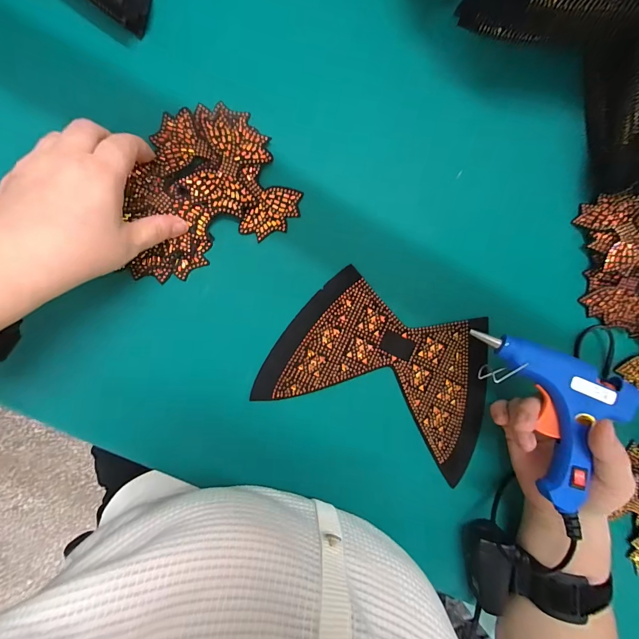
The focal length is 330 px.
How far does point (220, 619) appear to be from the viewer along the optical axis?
178 mm

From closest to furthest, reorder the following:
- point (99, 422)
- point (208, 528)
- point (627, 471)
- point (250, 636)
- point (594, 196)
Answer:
point (250, 636), point (208, 528), point (627, 471), point (99, 422), point (594, 196)

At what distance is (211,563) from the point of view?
19.4 cm

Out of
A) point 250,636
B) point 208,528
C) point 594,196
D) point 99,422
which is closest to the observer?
point 250,636

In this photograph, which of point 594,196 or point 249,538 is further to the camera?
point 594,196

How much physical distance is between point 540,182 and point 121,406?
1.484ft

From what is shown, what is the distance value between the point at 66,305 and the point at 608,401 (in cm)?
42.8

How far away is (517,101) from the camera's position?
0.323m

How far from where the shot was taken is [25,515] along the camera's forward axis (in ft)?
3.208

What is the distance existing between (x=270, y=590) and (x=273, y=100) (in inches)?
17.77

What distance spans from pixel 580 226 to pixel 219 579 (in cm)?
41.5

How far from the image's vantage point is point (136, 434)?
0.954 ft

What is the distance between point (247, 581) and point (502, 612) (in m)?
0.258

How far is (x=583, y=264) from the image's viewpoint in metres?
0.324

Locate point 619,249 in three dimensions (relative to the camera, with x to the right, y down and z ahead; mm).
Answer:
(279, -65, 306)

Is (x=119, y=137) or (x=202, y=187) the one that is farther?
(x=202, y=187)

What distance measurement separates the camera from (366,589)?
222mm

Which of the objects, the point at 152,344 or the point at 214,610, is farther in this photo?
the point at 152,344

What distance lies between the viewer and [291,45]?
35.1 centimetres

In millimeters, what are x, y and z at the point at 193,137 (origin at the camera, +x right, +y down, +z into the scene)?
(-106, -152, 275)

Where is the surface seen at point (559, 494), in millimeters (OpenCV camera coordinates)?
(177, 129, 243)

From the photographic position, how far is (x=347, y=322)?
0.982 ft

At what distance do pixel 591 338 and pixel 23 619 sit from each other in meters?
0.468
